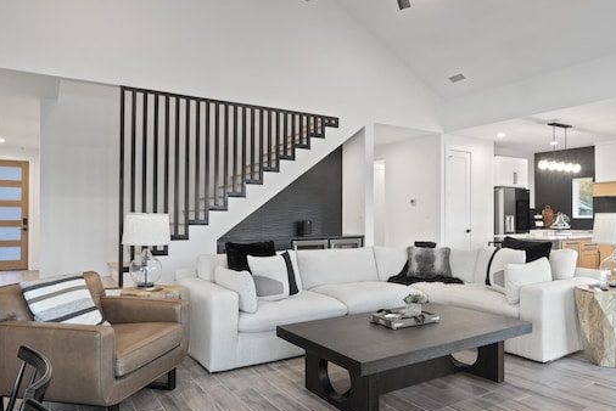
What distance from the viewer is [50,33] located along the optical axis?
15.3 feet

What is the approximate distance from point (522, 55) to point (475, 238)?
3.29 metres

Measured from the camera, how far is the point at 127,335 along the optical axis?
9.30ft

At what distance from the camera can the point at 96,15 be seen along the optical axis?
4.86 metres

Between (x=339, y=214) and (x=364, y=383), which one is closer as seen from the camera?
(x=364, y=383)

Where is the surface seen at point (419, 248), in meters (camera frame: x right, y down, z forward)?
(1.29, 0.50, 5.14)

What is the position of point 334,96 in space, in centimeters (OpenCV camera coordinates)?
(39, -159, 658)

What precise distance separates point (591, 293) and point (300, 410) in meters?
2.47

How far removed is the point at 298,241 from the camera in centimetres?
637

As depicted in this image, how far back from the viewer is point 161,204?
658 centimetres

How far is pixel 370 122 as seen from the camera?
688 cm

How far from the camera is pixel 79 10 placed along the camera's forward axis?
4.77 metres

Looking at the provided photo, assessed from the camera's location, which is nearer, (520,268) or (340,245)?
(520,268)

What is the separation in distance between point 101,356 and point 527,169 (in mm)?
9583

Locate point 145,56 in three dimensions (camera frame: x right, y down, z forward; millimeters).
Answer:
(-1819, -1674, 5168)

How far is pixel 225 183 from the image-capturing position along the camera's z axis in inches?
226

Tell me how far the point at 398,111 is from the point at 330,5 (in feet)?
6.17

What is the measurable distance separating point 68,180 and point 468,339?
18.2 feet

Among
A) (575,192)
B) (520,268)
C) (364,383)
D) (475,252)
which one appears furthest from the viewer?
(575,192)

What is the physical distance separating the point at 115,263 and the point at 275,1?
414 cm

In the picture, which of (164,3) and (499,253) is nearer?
(499,253)

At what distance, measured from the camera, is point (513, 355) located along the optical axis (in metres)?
3.72

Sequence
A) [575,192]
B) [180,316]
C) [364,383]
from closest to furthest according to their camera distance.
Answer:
[364,383], [180,316], [575,192]
